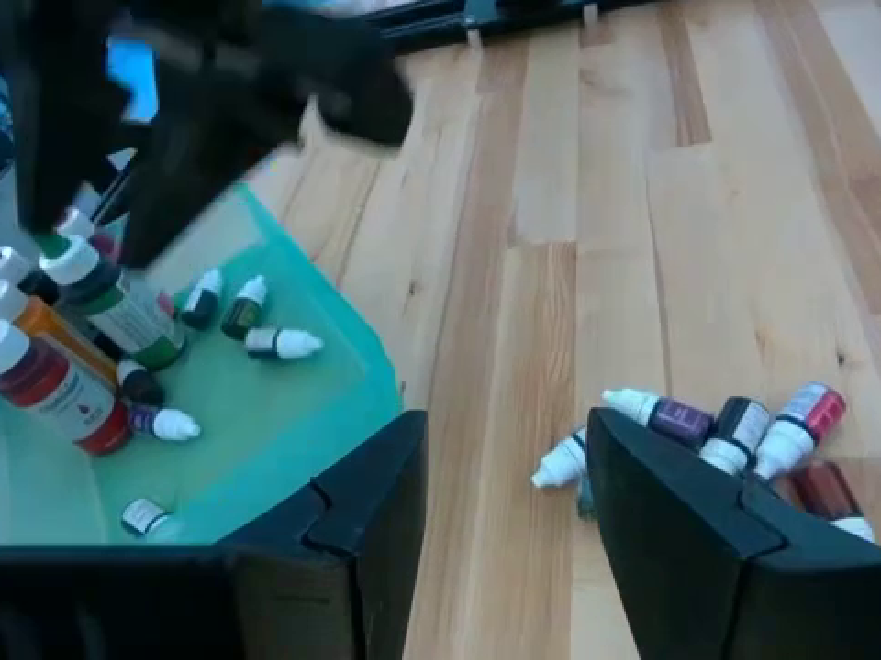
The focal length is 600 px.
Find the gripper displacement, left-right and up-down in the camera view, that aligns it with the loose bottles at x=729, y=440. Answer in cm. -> 10.1 to the right and 6.8 down
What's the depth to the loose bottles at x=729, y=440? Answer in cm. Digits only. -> 24.3
